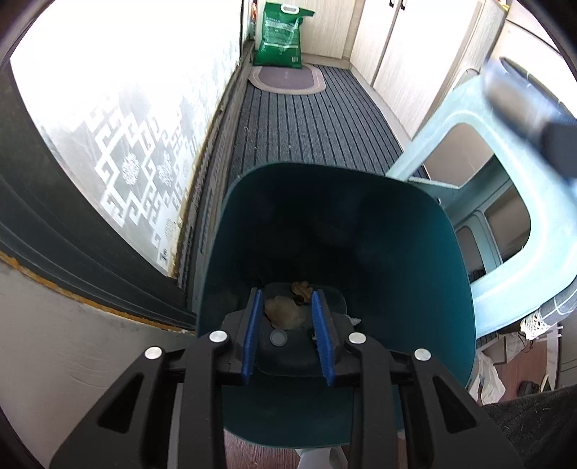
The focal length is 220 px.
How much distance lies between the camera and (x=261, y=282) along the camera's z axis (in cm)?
39.5

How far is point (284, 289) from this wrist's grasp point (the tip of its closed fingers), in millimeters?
291

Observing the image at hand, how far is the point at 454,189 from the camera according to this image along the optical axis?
407mm

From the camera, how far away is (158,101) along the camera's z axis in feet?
0.595

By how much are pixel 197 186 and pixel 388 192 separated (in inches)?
12.26

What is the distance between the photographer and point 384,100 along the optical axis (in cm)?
74.1

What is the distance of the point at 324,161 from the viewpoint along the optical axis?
0.604 meters

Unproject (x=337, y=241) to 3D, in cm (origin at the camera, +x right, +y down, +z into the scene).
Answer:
(7.0, 0.3, 30.2)

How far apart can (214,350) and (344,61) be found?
154.1 centimetres

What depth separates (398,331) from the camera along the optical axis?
0.824 feet

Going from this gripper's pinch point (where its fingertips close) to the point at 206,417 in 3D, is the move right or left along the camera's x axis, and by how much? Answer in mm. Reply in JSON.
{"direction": "left", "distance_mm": 21}

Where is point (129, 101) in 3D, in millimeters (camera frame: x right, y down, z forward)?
(-138, -121, 129)

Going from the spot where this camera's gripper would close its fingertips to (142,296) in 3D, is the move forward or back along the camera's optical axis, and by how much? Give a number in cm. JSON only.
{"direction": "forward", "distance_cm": 2.7}

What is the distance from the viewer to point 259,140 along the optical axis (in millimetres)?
619

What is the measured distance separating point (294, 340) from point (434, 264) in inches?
10.70

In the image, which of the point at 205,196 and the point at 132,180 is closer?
the point at 132,180

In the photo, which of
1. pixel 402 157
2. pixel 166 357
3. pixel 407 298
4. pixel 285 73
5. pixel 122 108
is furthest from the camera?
pixel 285 73

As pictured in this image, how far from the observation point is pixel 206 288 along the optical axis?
0.437 feet

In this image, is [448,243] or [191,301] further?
[191,301]

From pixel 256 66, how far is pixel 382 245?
1158 millimetres

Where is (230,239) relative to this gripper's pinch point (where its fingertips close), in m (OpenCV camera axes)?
(-0.046, -0.035, 0.051)

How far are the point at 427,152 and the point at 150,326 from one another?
357 millimetres

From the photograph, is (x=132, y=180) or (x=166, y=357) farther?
(x=132, y=180)

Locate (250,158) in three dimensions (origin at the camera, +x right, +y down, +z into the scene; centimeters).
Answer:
(-9.9, -22.4, 58.0)

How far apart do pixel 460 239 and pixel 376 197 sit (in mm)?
471

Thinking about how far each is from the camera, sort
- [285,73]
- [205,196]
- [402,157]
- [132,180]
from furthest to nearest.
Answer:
[285,73]
[205,196]
[402,157]
[132,180]

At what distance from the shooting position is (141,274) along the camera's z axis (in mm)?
170
